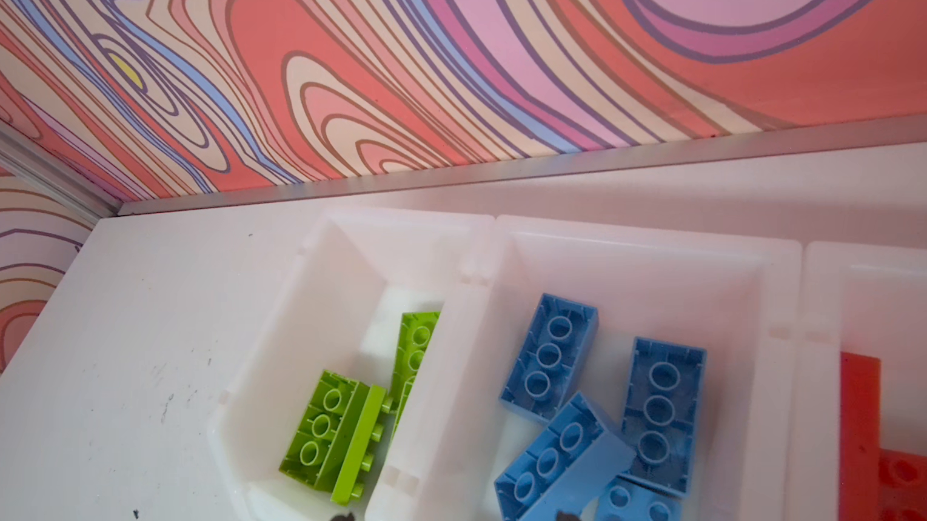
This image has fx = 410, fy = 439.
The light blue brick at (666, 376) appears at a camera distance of 8 in.
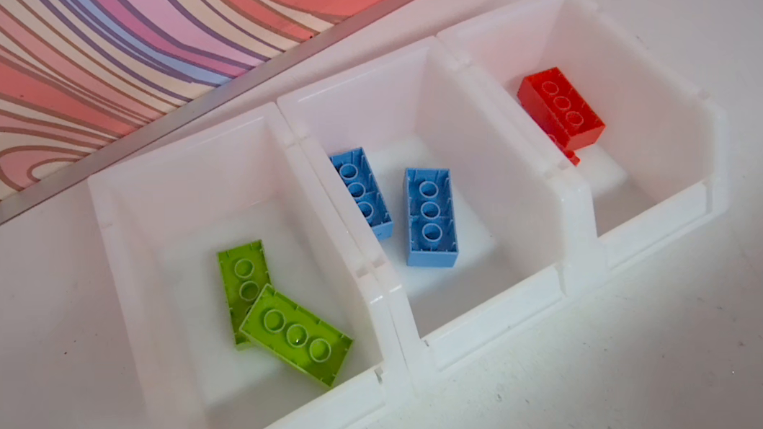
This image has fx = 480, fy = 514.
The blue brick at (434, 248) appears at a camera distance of 13 in.
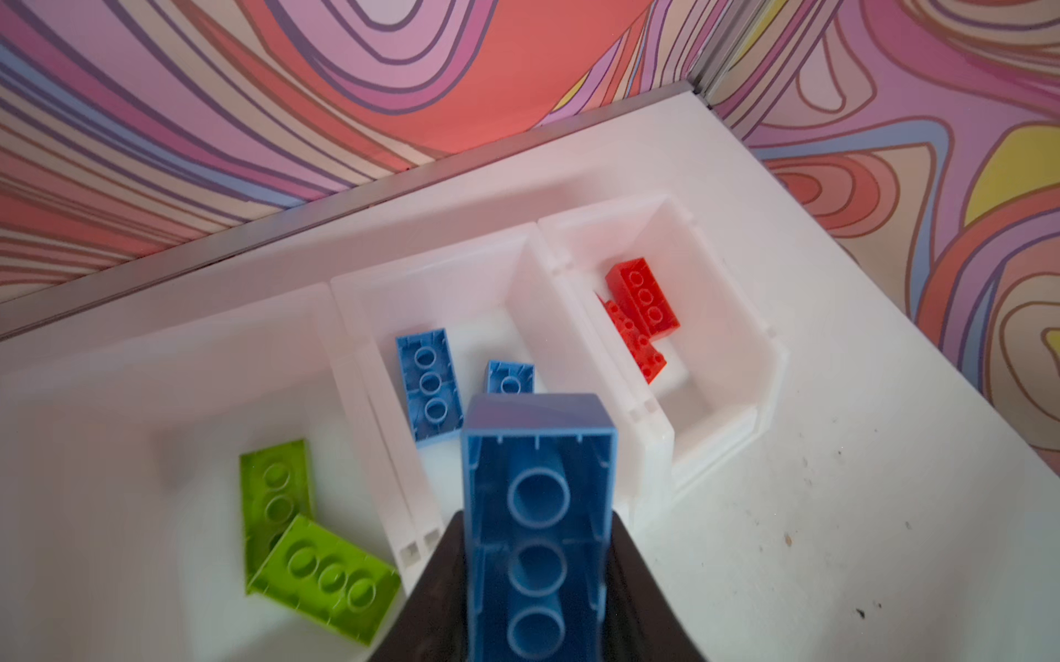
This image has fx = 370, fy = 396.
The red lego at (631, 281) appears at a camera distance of 12 in.
